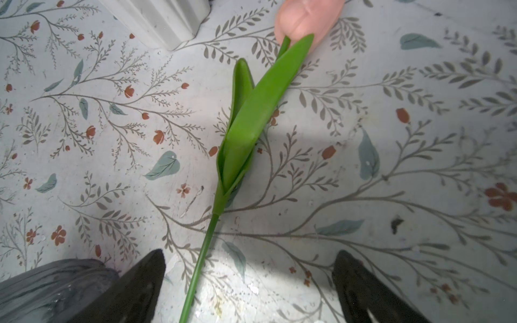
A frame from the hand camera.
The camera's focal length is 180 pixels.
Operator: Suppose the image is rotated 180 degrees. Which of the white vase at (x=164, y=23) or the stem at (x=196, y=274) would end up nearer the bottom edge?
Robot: the white vase
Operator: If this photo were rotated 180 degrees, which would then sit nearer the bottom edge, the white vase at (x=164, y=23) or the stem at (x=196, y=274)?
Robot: the white vase
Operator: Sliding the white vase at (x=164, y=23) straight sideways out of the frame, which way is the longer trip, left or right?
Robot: right
